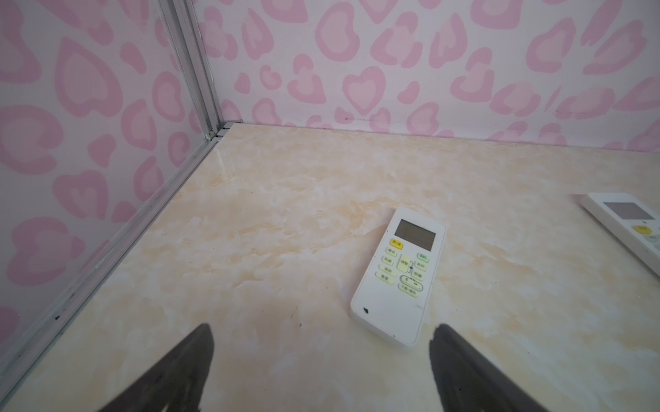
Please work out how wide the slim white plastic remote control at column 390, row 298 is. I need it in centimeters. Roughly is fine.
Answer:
Around 5 cm, I'd say.
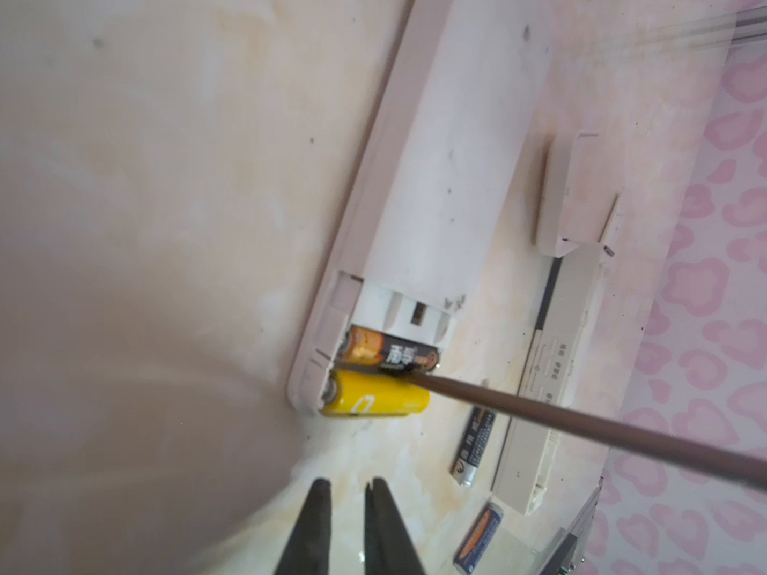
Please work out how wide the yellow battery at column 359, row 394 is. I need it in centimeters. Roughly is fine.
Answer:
Around 1 cm, I'd say.
